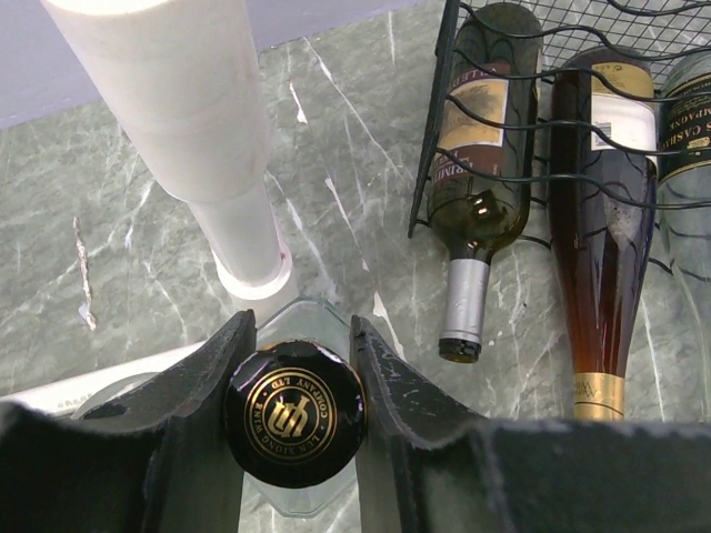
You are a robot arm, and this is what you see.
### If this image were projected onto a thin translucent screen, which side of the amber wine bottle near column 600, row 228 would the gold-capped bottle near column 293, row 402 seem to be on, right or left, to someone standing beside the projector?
left

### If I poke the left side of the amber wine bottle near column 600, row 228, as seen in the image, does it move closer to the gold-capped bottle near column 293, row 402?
no

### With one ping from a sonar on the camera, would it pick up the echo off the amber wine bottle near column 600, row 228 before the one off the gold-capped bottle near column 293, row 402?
no

